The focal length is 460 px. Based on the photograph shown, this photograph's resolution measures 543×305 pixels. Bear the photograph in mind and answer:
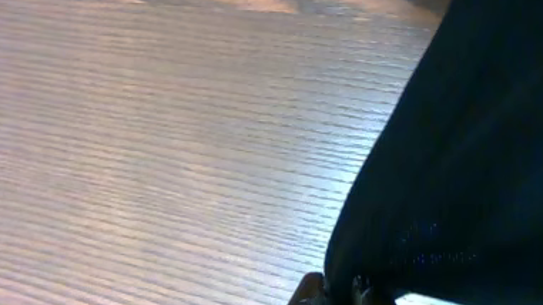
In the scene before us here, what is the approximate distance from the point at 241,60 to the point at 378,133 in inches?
2.75

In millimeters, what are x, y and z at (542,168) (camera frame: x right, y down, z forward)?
(107, 7, 170)

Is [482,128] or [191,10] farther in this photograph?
[191,10]

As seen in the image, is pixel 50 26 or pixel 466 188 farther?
pixel 50 26

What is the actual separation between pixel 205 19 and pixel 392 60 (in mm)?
87

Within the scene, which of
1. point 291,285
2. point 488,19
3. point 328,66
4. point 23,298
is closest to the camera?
point 488,19

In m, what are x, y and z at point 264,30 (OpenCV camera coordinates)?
(-0.003, -0.054, 0.204)

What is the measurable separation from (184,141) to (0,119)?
0.114 meters

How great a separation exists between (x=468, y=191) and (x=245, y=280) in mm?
124

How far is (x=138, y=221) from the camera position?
26.2 cm

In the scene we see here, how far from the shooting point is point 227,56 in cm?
21.4

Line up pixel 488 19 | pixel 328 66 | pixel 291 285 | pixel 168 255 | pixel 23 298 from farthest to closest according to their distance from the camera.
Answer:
pixel 23 298
pixel 168 255
pixel 291 285
pixel 328 66
pixel 488 19

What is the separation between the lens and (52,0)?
243mm

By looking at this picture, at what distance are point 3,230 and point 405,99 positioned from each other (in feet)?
0.826

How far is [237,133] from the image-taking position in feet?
0.734

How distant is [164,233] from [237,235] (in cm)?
4.2

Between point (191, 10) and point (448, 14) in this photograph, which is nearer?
point (448, 14)

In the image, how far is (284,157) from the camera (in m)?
0.218

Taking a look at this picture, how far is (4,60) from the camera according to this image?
0.868ft

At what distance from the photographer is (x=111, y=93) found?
24.4 cm

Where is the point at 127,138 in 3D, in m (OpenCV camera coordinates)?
(-0.072, -0.007, 0.249)

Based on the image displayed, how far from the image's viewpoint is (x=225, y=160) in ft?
0.756

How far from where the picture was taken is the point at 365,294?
8.2cm
